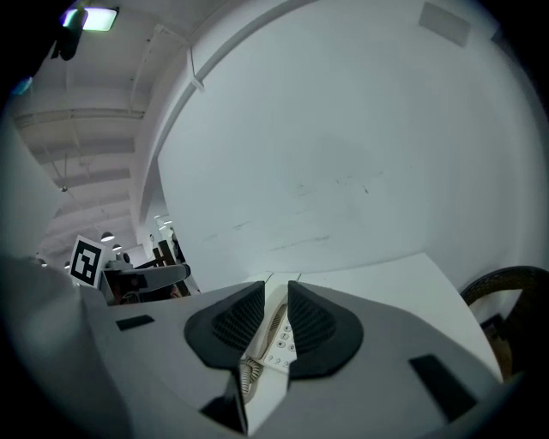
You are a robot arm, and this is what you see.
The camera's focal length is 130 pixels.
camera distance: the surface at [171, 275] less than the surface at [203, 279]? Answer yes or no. yes
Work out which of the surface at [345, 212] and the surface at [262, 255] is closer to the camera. That would be the surface at [345, 212].
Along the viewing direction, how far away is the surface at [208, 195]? Its depth is about 0.750 m.
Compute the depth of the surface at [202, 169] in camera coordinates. Roughly 0.733 m.
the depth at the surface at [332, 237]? That's 0.452 m.
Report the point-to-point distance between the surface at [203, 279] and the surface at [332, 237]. Best guess: 1.198 m.
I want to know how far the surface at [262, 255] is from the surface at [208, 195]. Straight line: 0.503 m.
